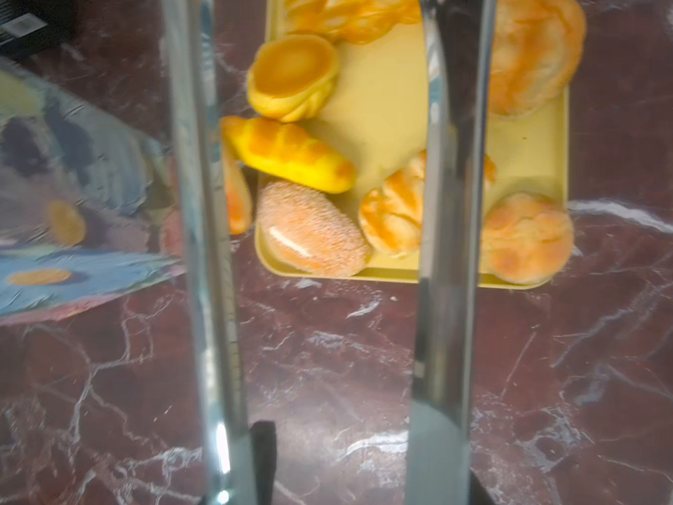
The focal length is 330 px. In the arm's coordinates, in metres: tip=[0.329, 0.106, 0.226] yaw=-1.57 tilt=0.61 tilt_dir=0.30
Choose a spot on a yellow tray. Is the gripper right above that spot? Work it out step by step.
Yellow tray: pixel (372, 120)
Going straight down, the gripper lands at: (393, 337)
Offset right in the image ≈ -0.017 m
Offset up in the image ≈ 0.189 m
Image right, in the arm's axes = (cos(yaw), sin(yaw)) = (cos(-1.57), sin(-1.57)) = (0.001, -1.000)
Image up, in the arm's axes = (-sin(yaw), cos(yaw)) = (1.000, 0.001)
Move = offset right · image right + offset up · image up = -0.017 · (0.001, -1.000) + 0.189 · (1.000, 0.001) = (0.189, 0.017) m
Goal = tip + move = (0.329, 0.106) + (0.189, 0.017) = (0.518, 0.123) m
Distance to move = √(0.189² + 0.017²) = 0.190 m
Lined up (within 0.02 m)? 0.190 ≥ 0.02, so no
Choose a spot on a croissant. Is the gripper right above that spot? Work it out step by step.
Croissant: pixel (273, 147)
Going straight down, the gripper lands at: (393, 337)
Offset right in the image ≈ -0.093 m
Offset up in the image ≈ 0.148 m
Image right, in the arm's axes = (cos(yaw), sin(yaw)) = (cos(-1.57), sin(-1.57)) = (0.001, -1.000)
Image up, in the arm's axes = (-sin(yaw), cos(yaw)) = (1.000, 0.001)
Move = offset right · image right + offset up · image up = -0.093 · (0.001, -1.000) + 0.148 · (1.000, 0.001) = (0.148, 0.093) m
Goal = tip + move = (0.329, 0.106) + (0.148, 0.093) = (0.477, 0.199) m
Distance to move = √(0.148² + 0.093²) = 0.175 m
Lined up (within 0.02 m)? 0.175 ≥ 0.02, so no
